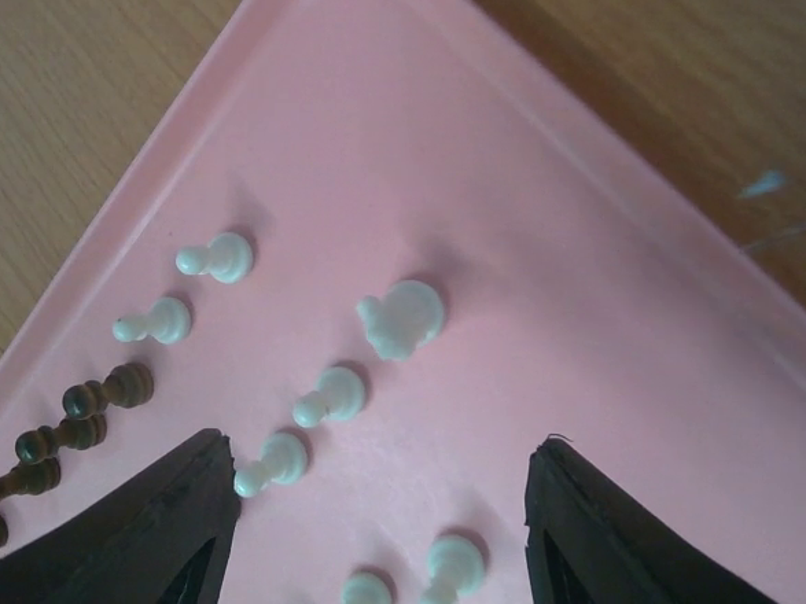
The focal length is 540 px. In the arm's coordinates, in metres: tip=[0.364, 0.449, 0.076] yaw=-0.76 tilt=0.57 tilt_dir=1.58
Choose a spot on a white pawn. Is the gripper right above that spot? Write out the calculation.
White pawn: at (166, 321)
Spot straight below the gripper: (467, 390)
Offset right in the image ~ -0.098 m
Offset up in the image ~ 0.015 m
Image right, in the arm's axes = (cos(yaw), sin(yaw)) = (cos(-0.76), sin(-0.76)) = (0.725, -0.689)
Image up, in the arm's axes = (-sin(yaw), cos(yaw)) = (0.689, 0.725)
Move = offset right * image right + offset up * image up = -0.098 * (0.725, -0.689) + 0.015 * (0.689, 0.725) = (-0.061, 0.078) m
New position = tip + move = (0.364, 0.449) + (-0.061, 0.078) = (0.303, 0.527) m
Length of the move = sqrt((-0.061)**2 + 0.078**2) = 0.099 m
Lined up (within 0.02 m)? 0.099 >= 0.02, so no
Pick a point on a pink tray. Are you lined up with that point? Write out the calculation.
Pink tray: at (361, 124)
Spot straight below the gripper: (467, 390)
Offset right in the image ~ -0.031 m
Offset up in the image ~ 0.073 m
Image right, in the arm's axes = (cos(yaw), sin(yaw)) = (cos(-0.76), sin(-0.76)) = (0.725, -0.689)
Image up, in the arm's axes = (-sin(yaw), cos(yaw)) = (0.689, 0.725)
Move = offset right * image right + offset up * image up = -0.031 * (0.725, -0.689) + 0.073 * (0.689, 0.725) = (0.028, 0.074) m
New position = tip + move = (0.364, 0.449) + (0.028, 0.074) = (0.392, 0.523) m
Length of the move = sqrt(0.028**2 + 0.074**2) = 0.079 m
Lined up (within 0.02 m)? 0.079 >= 0.02, so no
